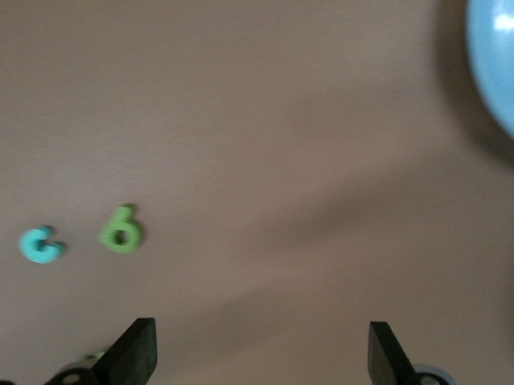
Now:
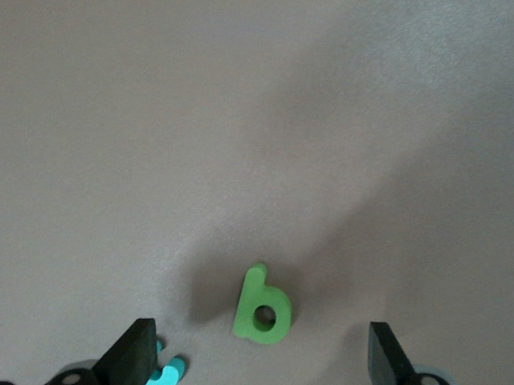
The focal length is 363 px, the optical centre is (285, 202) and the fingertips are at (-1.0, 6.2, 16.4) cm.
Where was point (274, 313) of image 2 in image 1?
[127, 237]
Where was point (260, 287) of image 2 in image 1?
[122, 219]
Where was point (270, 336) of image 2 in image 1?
[122, 248]
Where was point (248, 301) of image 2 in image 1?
[111, 225]
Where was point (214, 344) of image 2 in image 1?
[84, 243]
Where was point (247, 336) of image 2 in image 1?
[106, 245]
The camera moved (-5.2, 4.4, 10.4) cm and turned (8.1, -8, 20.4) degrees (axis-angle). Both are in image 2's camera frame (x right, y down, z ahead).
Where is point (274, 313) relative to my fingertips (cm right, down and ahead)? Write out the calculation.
Match in image 1: (127, 237)
Lens distortion: small
Corrected for the turn = (127, 237) rotated by (-8.1, 8, -20.4) degrees = (209, 330)
Disparity in x = 209 - 274 = -65 px
Pixels from centre = 209 - 285 = -76 px
Depth = (focal length * move right - pixels from centre * move ahead) / disparity = (363 * (-5.2) - (-76) * 10.4) / (-65) = (-1887.6 - (-790.4)) / (-65) = -1097.2 / (-65) = 16.9 cm
Right of the camera = (x - centre x) * depth / focal length = (274 - 285) * 16.9 / 363 = -0.5 cm
Down from the camera = (y - centre y) * depth / focal length = (313 - 202) * 16.9 / 363 = 5.2 cm
Offset = (right, down, depth) - fingertips = (-0.5, 5.2, 16.9) - (-1.0, 6.2, 16.4) = (0.5, -1.0, 0.5) cm
Between the fingers? maybe
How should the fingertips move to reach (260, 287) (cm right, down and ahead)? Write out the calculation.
Match in image 1: (122, 219)
Lens distortion: small
Corrected for the turn = (122, 219) rotated by (-8.1, 8, -20.4) degrees = (200, 314)
Disparity in x = 200 - 260 = -60 px
Pixels from centre = 200 - 285 = -85 px
Depth = (focal length * move right - pixels from centre * move ahead) / disparity = (363 * (-5.2) - (-85) * 10.4) / (-60) = (-1887.6 - (-884)) / (-60) = -1003.6 / (-60) = 16.7 cm
Right of the camera = (x - centre x) * depth / focal length = (260 - 285) * 16.7 / 363 = -1.2 cm
Down from the camera = (y - centre y) * depth / focal length = (287 - 202) * 16.7 / 363 = 3.9 cm
Offset = (right, down, depth) - fingertips = (-1.2, 3.9, 16.7) - (-1.0, 6.2, 16.4) = (-0.2, -2.3, 0.3) cm
Between the fingers? no
